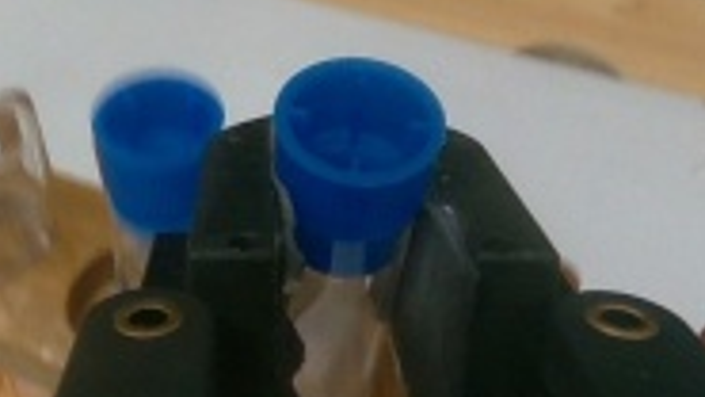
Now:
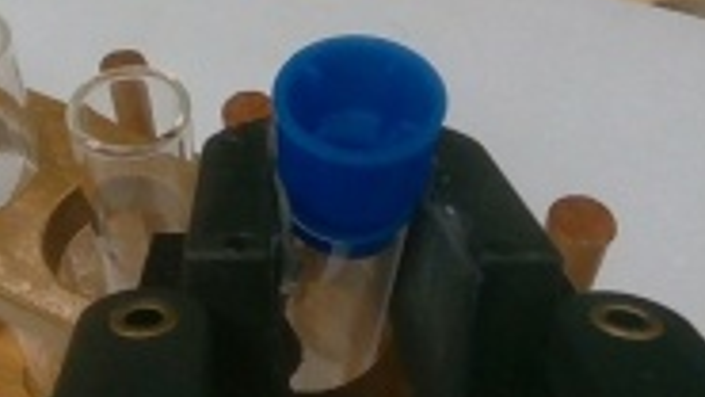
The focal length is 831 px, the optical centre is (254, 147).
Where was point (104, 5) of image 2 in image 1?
[17, 56]
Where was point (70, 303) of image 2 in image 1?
out of view
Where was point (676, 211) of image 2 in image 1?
hidden
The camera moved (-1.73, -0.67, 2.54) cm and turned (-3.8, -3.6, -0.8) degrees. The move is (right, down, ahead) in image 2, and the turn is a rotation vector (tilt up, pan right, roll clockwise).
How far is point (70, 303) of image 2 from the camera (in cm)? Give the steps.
Same point in image 1: out of view, so can't triangulate
Estimated depth ~ 10.9 cm
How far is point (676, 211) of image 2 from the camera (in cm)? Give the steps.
Same point in image 1: hidden, so can't triangulate
Estimated depth ~ 21.5 cm
